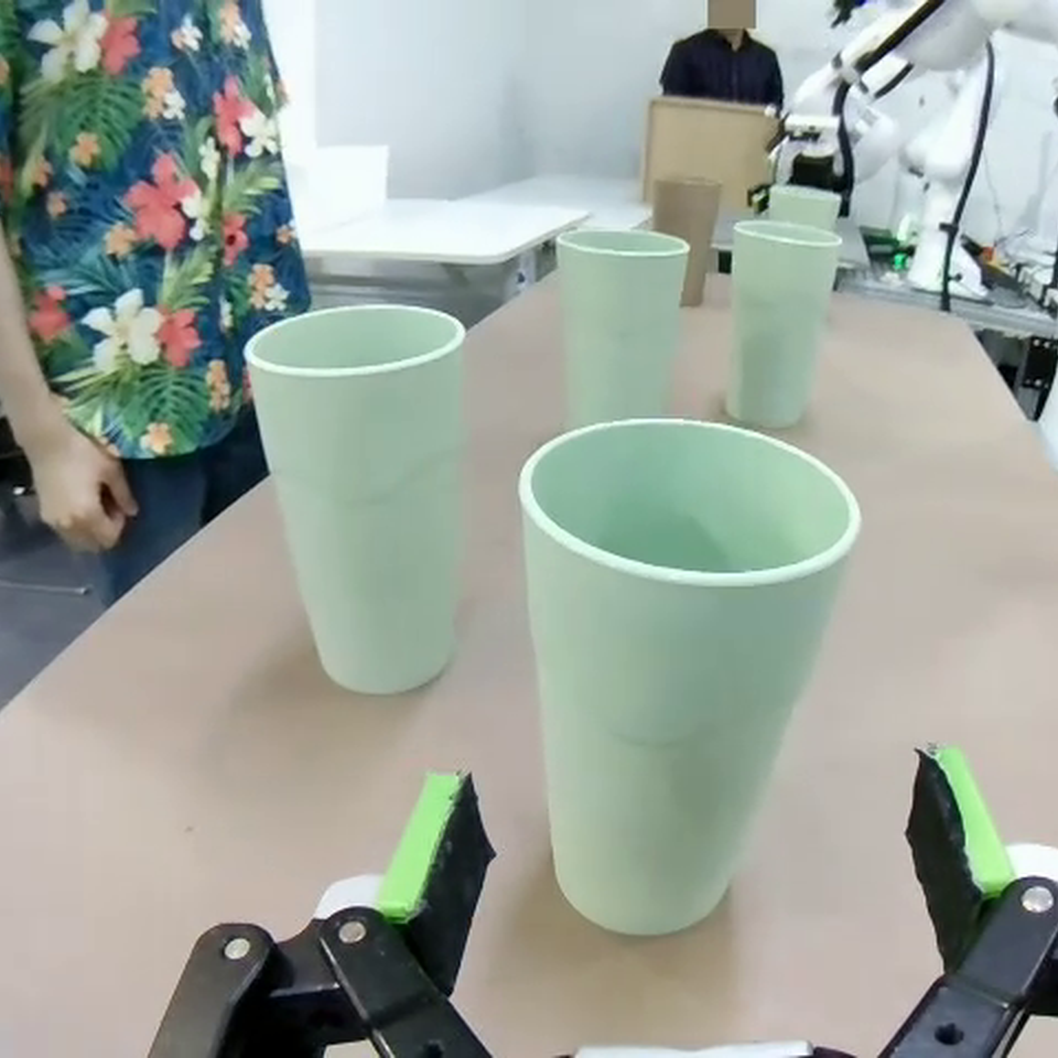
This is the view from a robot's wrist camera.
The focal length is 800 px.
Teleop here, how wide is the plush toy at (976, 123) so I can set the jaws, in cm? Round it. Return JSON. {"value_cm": null}
Give the pixel coordinates of a green cup. Return JSON. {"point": [684, 664]}
